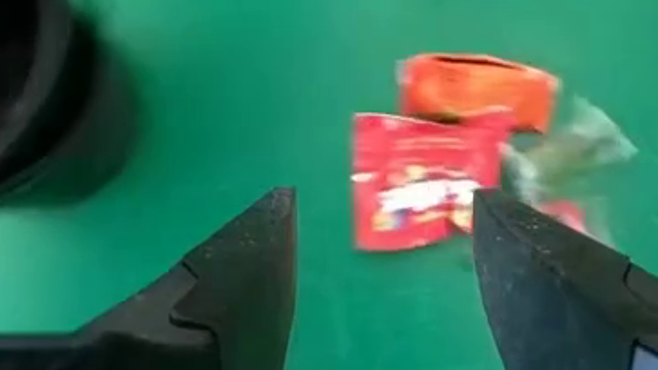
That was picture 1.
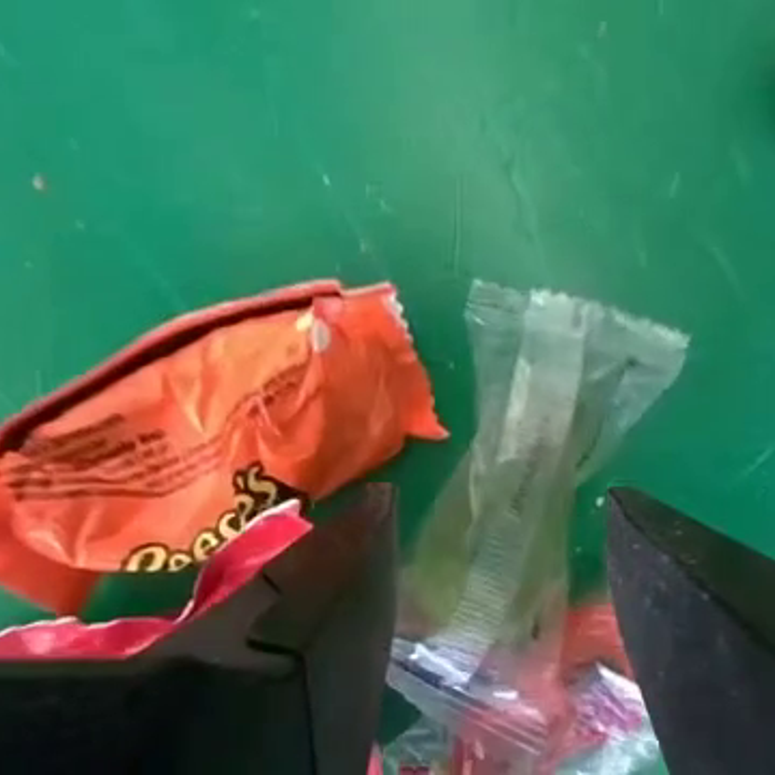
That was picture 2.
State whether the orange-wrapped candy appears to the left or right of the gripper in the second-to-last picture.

right

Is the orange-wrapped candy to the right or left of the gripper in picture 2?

left

